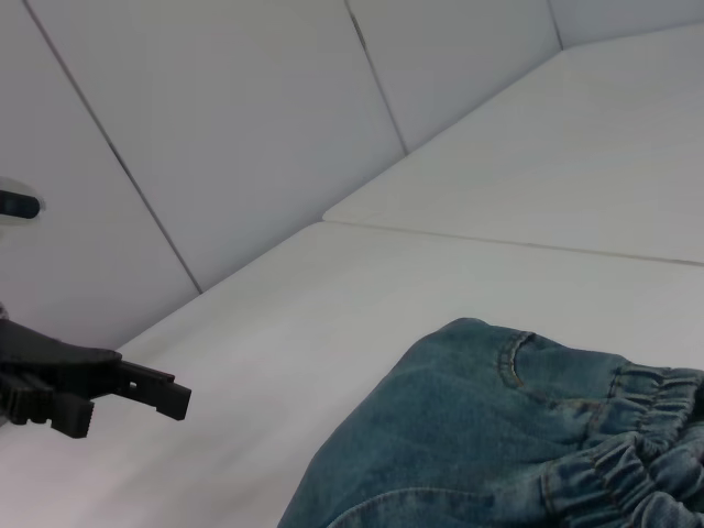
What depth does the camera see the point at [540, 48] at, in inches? 42.7 in
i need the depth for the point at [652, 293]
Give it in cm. 45.5 cm
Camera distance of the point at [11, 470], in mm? 665 mm
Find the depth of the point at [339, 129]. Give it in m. 0.932 m
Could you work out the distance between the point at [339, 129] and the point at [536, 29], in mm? 387 mm
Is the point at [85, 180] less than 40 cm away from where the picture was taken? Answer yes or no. no
